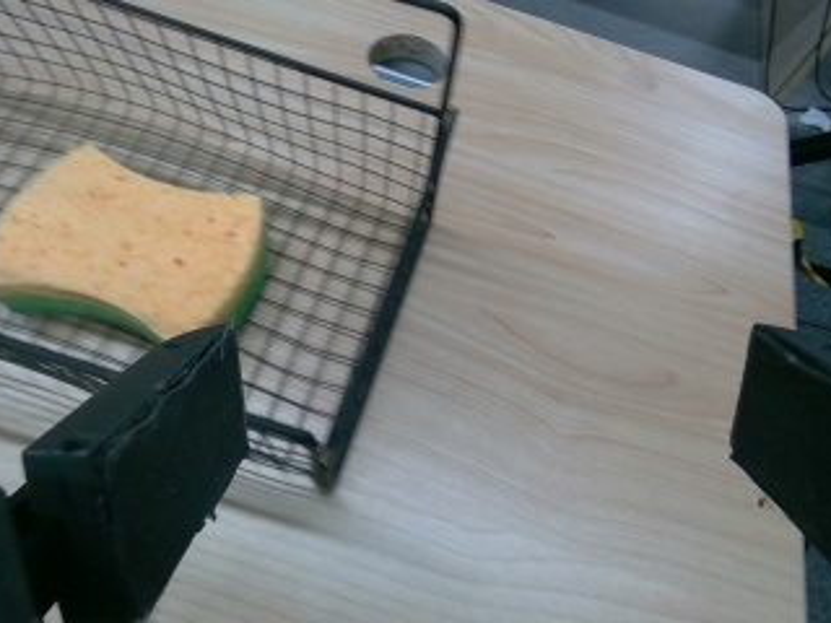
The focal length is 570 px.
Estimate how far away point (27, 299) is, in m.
0.224
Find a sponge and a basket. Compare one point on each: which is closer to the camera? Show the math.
Sponge: pixel (123, 250), depth ≈ 22.7 cm
Basket: pixel (29, 79), depth ≈ 29.6 cm
Comparison: 22.7 < 29.6
Answer: sponge
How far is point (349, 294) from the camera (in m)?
0.264
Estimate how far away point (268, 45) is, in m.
0.337
